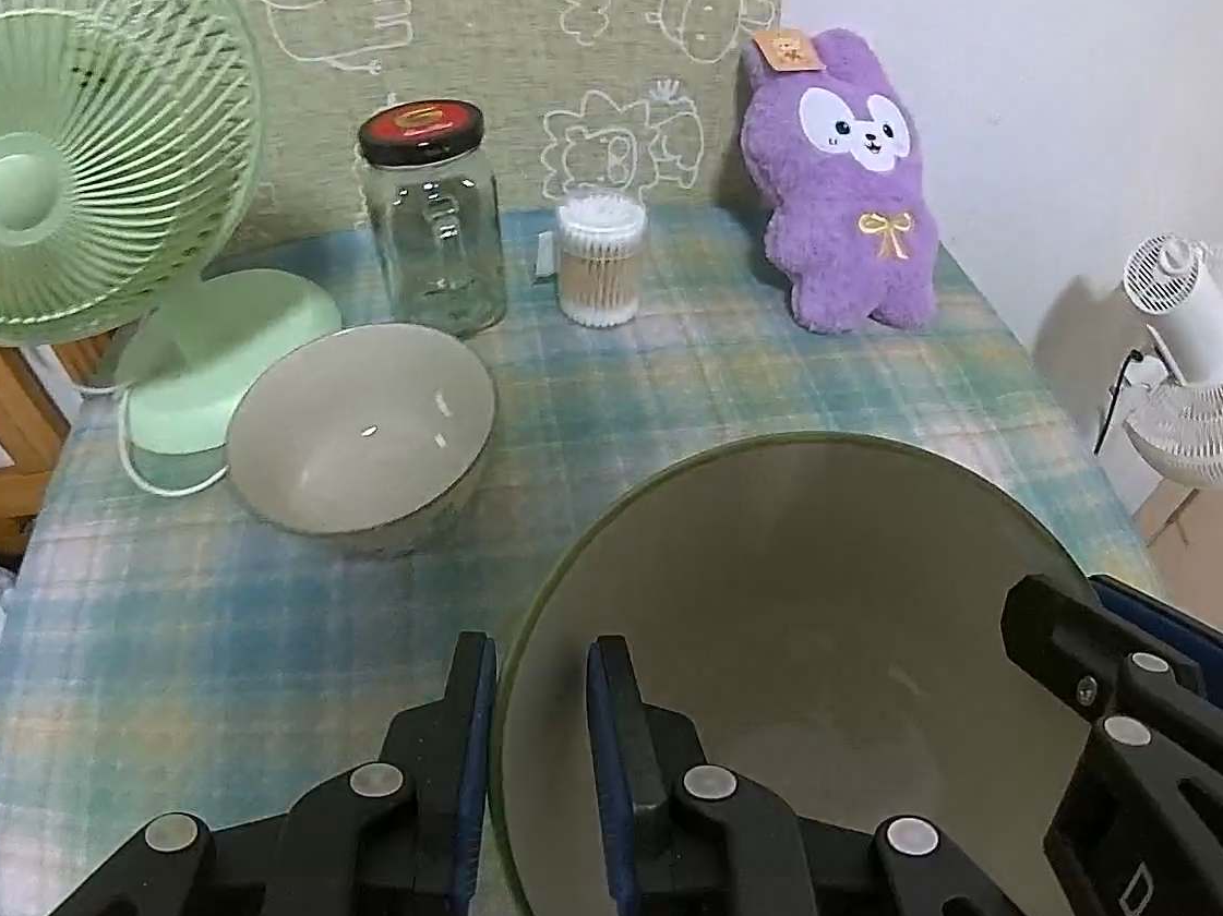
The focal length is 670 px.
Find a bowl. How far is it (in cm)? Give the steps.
Position in the image: (356, 442)
Edge pixels: (326, 539), (395, 324)
Size in the image = sqrt((395 - 326)**2 + (539 - 324)**2) = 226 px
True size ~ 11.1 cm
Depth = focal length * true size / size in the image = 670 * 11.1 / 226 = 32.9 cm
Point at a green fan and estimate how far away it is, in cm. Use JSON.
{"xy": [47, 146], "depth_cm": 17.8}
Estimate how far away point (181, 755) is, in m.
0.258
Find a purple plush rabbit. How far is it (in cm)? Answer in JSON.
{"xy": [829, 146], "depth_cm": 36.3}
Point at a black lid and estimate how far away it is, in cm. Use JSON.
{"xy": [422, 132], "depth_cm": 32.1}
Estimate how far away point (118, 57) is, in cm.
17.1
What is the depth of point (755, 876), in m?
0.060
